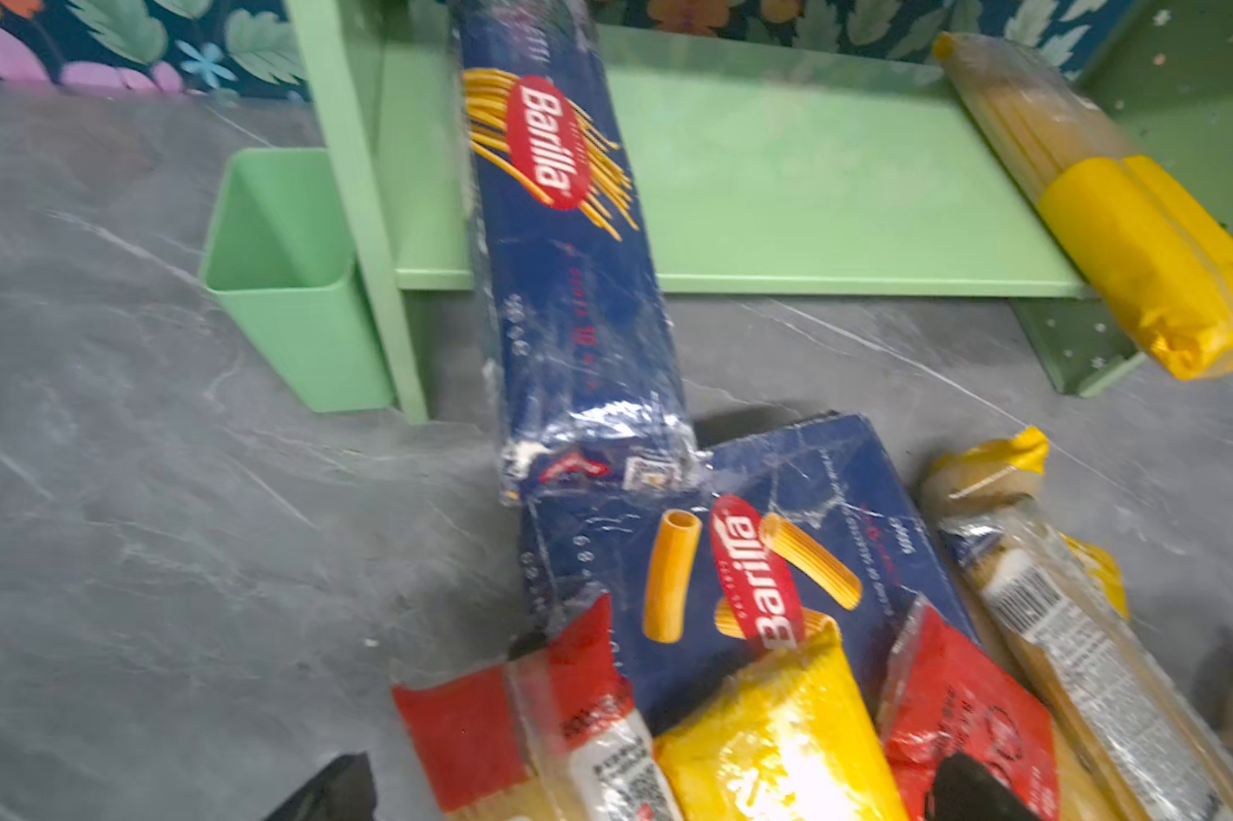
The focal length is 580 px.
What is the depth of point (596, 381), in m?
0.189
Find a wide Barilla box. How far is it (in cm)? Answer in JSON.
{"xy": [792, 546], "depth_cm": 29.4}
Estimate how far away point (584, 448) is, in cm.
18.9
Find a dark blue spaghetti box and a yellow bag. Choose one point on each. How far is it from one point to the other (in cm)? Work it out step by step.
Dark blue spaghetti box: pixel (584, 376), depth ≈ 18.8 cm
Yellow bag: pixel (775, 770), depth ≈ 22.4 cm
Gap in the image plane ≈ 15.4 cm
Depth gap = 22.4 - 18.8 = 3.6 cm
Straight-line distance = sqrt(gap in the image plane^2 + depth gap^2) = sqrt(15.4^2 + 3.6^2) = 15.8 cm
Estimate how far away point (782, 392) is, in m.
0.415
